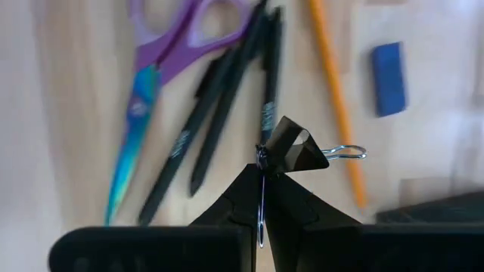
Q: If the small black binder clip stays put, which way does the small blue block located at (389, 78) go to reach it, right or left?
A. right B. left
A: B
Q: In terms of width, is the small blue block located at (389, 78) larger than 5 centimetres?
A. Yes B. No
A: B
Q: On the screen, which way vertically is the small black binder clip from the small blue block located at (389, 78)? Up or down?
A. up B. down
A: B
